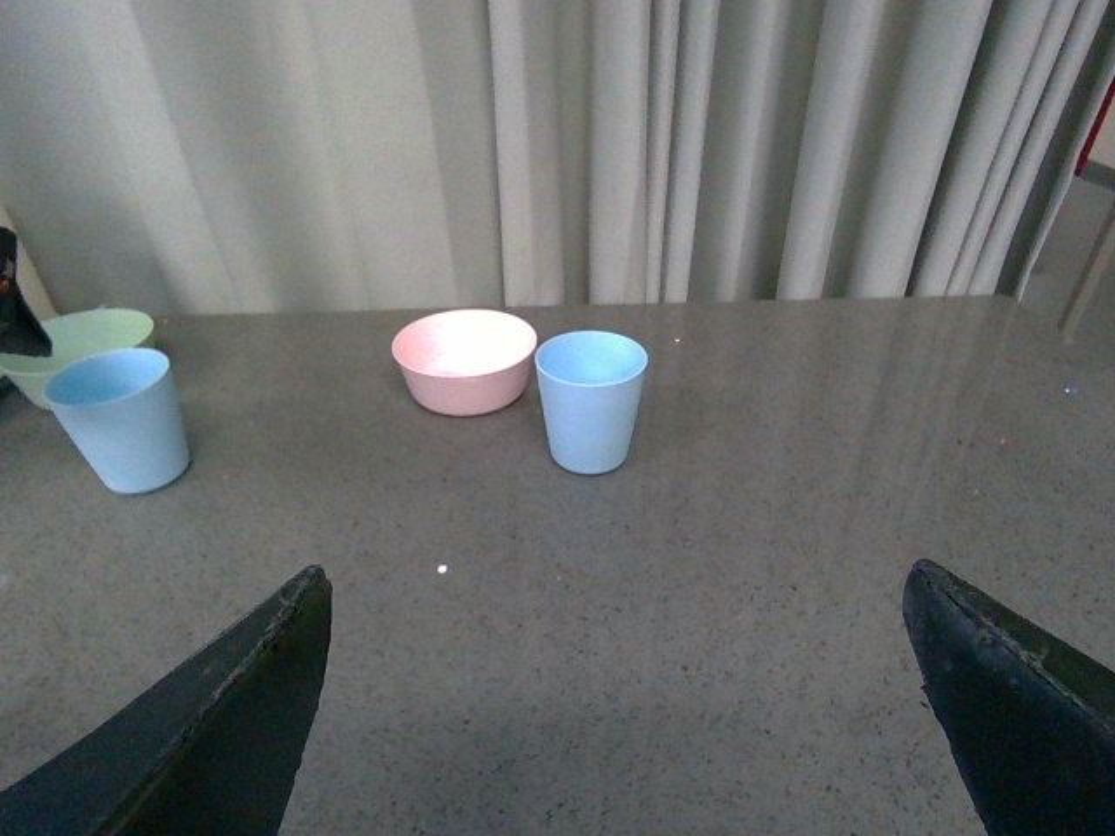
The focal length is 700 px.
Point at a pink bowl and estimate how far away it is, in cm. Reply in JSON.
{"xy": [462, 361], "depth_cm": 63.5}
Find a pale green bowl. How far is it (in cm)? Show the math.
Pixel: (91, 331)
Edges: (16, 384), (135, 310)
Span in pixels = sqrt((135 - 16)**2 + (384 - 310)**2) = 140 px
Physical span ~ 12.4 cm
Distance from the camera = focal length * physical span / span in pixels = 700 * 12.4 / 140 = 62.0 cm
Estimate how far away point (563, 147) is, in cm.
66.5
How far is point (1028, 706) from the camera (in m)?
0.076
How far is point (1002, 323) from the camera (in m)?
0.719
